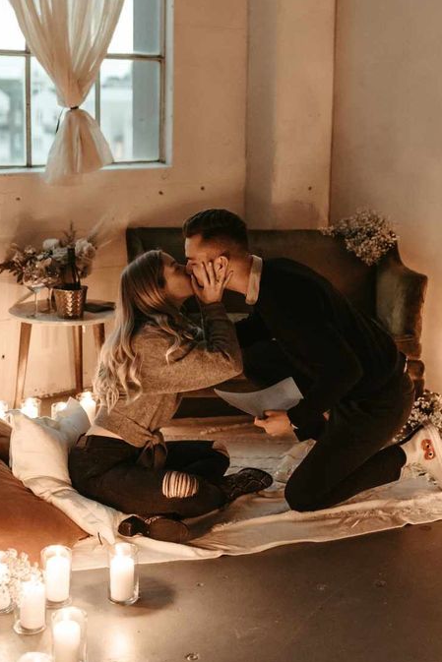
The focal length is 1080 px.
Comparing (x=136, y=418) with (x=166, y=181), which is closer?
(x=136, y=418)

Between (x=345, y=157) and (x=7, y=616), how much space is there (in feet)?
11.4

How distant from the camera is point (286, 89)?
581 centimetres

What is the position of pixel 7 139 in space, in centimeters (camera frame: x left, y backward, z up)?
(105, -525, 94)

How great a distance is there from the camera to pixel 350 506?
4.16 meters

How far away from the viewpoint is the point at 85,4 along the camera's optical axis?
200 inches

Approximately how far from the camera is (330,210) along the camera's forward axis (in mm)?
6151

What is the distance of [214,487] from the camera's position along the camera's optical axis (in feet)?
13.1

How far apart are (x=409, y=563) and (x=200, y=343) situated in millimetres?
1045

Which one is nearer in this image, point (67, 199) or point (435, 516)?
point (435, 516)

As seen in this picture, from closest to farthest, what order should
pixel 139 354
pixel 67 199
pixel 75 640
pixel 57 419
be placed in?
pixel 75 640 → pixel 139 354 → pixel 57 419 → pixel 67 199

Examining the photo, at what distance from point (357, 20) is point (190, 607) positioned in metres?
3.57

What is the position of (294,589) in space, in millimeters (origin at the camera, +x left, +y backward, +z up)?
(-241, -3576, -843)

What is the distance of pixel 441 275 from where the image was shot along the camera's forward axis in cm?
557

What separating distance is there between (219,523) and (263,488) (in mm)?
312

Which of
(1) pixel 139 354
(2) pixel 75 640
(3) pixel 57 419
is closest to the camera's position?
(2) pixel 75 640

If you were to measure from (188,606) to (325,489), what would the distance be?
0.80 m

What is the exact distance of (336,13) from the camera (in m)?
5.91

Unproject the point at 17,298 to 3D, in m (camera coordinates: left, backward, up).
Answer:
(1.00, -5.33, 0.16)

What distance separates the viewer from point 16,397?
5.12 metres

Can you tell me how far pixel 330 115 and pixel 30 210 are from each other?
1.83 metres

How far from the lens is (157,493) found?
149 inches
